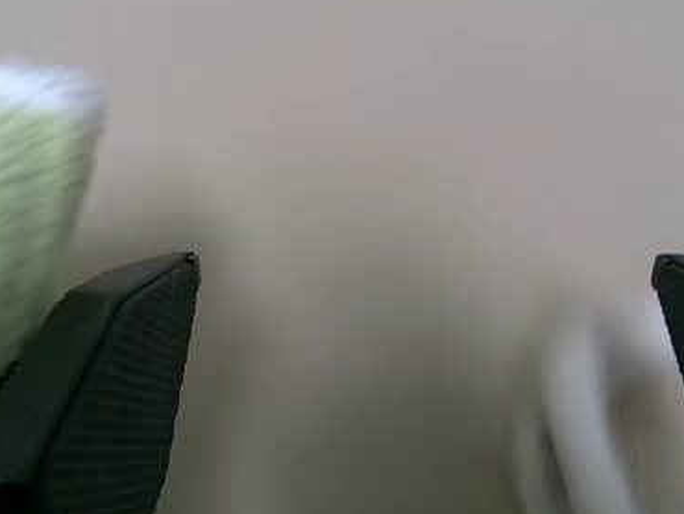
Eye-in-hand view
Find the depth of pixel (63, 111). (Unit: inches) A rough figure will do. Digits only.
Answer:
4
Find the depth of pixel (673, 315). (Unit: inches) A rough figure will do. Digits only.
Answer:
4
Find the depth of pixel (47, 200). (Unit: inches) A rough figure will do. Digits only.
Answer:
3
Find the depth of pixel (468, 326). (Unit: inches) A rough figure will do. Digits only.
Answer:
5
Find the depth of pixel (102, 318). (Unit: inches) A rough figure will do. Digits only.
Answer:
3
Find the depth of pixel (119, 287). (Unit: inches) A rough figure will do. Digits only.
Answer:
3
